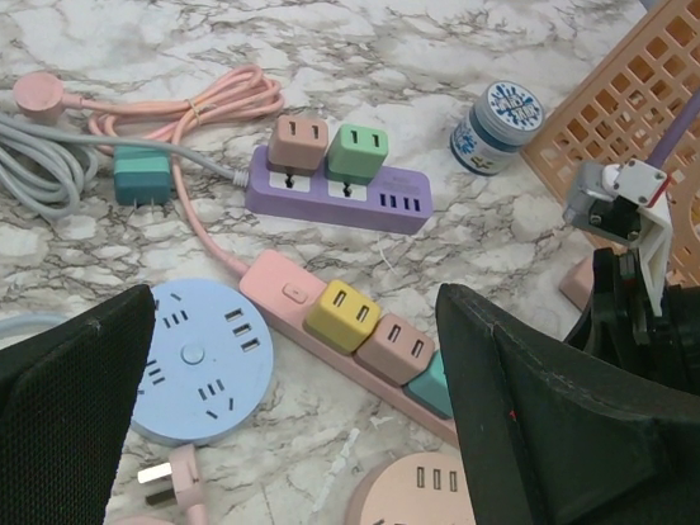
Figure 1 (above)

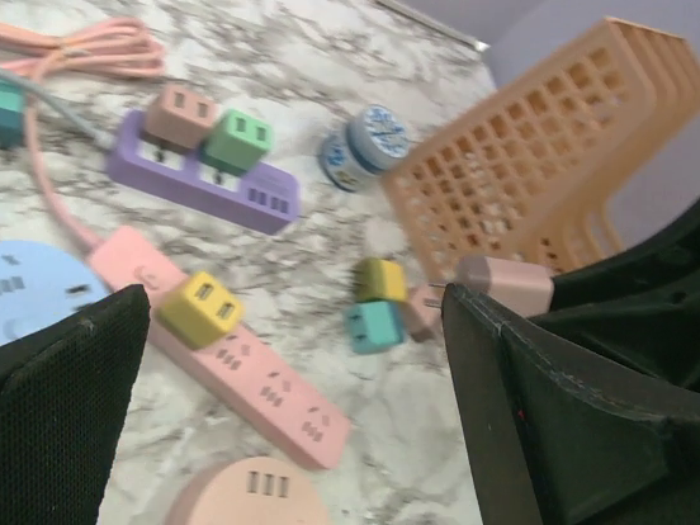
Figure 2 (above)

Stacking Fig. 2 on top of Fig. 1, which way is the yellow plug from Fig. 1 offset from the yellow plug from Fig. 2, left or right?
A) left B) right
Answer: B) right
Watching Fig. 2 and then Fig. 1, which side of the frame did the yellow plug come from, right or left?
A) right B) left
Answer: B) left
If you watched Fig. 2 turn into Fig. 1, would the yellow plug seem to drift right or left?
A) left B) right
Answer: B) right
